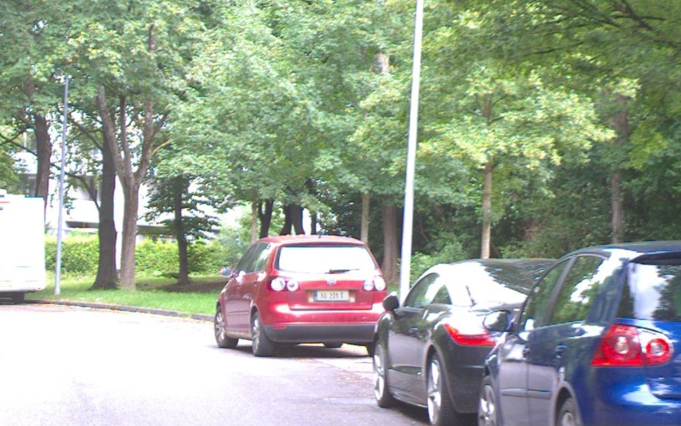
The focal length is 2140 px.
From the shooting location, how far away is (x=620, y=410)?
11.3 metres

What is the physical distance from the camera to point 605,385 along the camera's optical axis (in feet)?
37.4

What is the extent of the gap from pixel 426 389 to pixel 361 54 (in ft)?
70.9

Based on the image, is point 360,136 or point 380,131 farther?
point 360,136

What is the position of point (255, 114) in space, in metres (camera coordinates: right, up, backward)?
(-1.86, 2.14, -47.00)

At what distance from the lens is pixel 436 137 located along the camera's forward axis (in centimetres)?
3217

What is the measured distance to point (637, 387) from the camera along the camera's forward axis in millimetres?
11242

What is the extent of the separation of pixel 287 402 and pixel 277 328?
7.43 m

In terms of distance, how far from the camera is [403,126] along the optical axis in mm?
33005

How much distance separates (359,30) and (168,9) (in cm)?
1284

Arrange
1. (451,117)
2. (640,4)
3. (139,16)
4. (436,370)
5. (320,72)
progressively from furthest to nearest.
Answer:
(139,16) → (320,72) → (451,117) → (640,4) → (436,370)

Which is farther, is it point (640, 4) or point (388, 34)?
point (388, 34)

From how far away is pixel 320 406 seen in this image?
19.4 metres

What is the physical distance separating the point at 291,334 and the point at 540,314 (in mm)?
13479

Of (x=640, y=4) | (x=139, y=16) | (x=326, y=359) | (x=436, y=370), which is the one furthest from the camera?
(x=139, y=16)

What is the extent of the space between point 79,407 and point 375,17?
2061 cm

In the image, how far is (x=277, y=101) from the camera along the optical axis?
39956 mm

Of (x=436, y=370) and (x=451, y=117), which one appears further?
(x=451, y=117)

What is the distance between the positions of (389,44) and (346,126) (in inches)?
67.3

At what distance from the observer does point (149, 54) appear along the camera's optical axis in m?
52.6

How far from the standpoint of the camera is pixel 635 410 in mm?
11115

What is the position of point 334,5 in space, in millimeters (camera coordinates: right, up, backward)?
(-116, 3763, -39349)

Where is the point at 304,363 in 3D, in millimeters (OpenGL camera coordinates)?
(-450, -1836, -26330)
